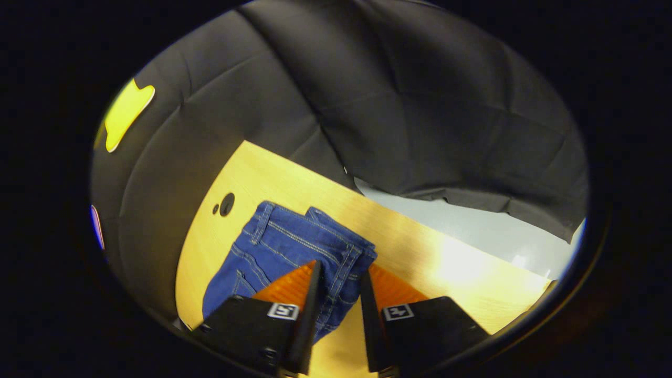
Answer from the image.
**Question:** Which is at less depth: the jeans seen at (286, 247) or the counter seen at (420, 247)?
**Answer:** the counter

**Question:** Depth reading at the spot at (463, 283)?
**Answer:** around 8.7 centimetres

**Question:** The spot at (286, 218) — depth?
**Answer:** around 17.9 centimetres

**Question:** The spot at (308, 206) and the spot at (407, 168): which is further from the camera?
**Answer:** the spot at (407, 168)

